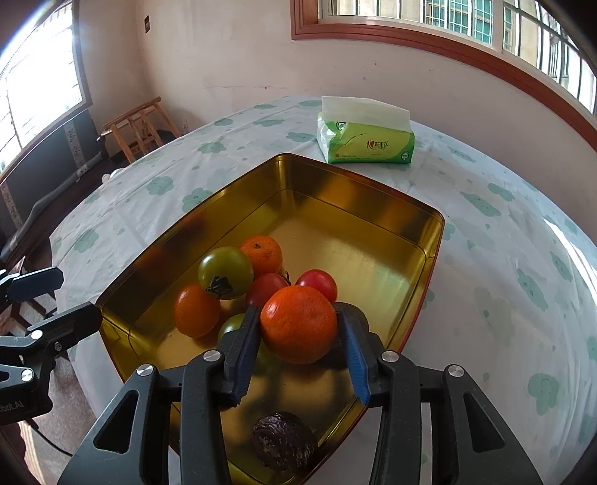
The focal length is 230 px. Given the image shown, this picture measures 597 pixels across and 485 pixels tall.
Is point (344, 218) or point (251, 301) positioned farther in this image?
point (344, 218)

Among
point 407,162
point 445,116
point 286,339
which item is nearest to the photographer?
point 286,339

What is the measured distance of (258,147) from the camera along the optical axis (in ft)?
1.140

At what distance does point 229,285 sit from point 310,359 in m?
0.066

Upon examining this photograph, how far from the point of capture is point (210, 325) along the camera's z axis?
0.472 feet

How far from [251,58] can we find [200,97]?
68.0cm

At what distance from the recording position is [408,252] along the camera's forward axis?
0.199 m

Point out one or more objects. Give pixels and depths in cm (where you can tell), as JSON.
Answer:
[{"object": "tissue pack", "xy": [368, 140], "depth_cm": 27.2}, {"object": "gold tin tray", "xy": [434, 238]}, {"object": "orange", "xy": [298, 328], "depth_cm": 9.8}]

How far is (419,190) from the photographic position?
10.33 inches

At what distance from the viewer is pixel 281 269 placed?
0.192 m

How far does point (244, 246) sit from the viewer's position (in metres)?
0.172

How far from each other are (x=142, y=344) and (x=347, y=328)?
16.5 cm

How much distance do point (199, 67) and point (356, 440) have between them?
1.832m

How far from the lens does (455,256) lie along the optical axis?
195mm

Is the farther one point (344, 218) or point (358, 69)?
point (358, 69)

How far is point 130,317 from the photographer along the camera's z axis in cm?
14.9

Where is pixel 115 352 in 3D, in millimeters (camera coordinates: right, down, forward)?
(-120, 65, 104)

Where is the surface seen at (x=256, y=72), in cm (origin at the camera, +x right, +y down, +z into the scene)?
(-21.3, -90.1, 87.7)
